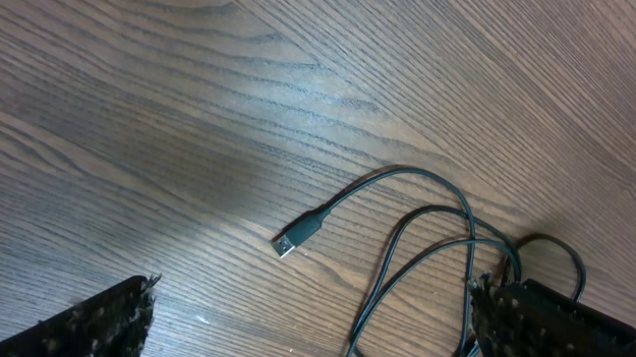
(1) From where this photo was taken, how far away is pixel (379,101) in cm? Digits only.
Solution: 24
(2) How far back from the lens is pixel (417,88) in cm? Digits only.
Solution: 25
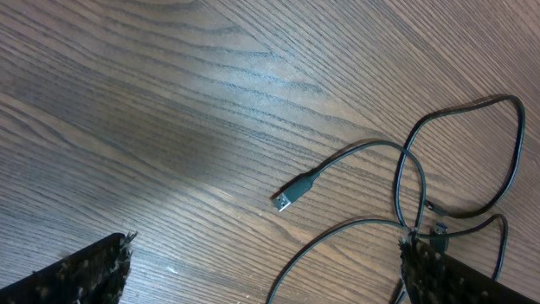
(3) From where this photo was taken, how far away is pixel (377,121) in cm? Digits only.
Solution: 27
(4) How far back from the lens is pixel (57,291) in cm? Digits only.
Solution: 6
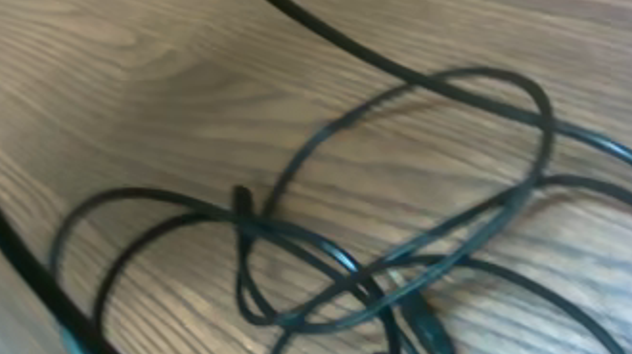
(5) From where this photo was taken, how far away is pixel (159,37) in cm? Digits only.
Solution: 41
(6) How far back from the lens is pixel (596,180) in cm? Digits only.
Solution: 26
